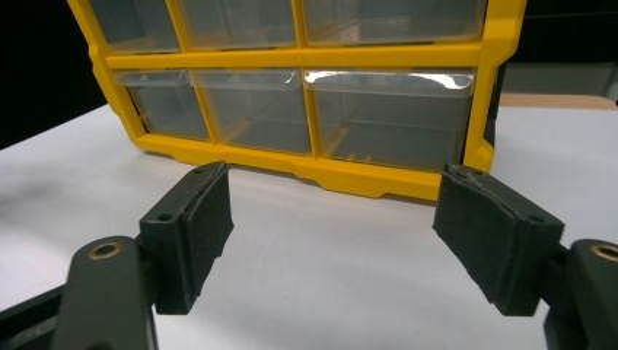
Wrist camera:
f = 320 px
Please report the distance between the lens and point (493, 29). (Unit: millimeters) about 167 mm
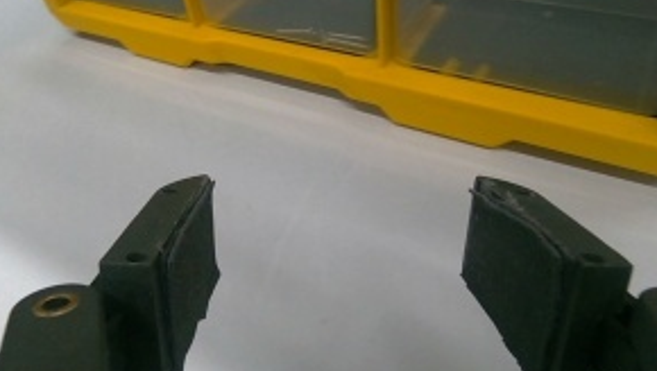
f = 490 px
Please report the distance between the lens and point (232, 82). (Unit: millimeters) about 289 mm
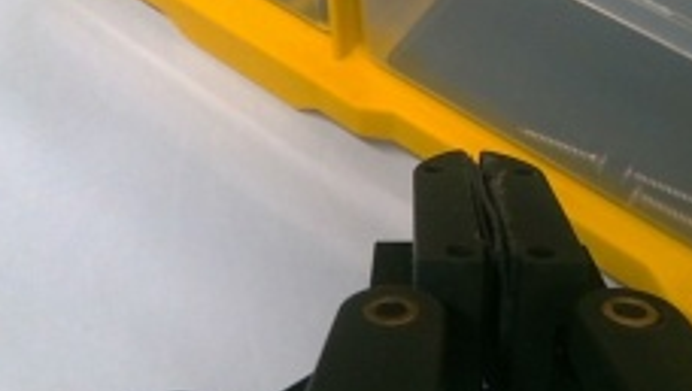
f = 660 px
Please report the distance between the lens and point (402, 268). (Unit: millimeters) about 91 mm
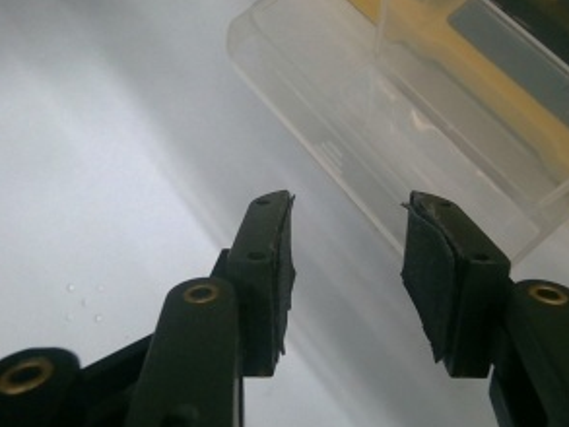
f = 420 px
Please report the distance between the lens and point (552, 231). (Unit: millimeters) about 207 mm
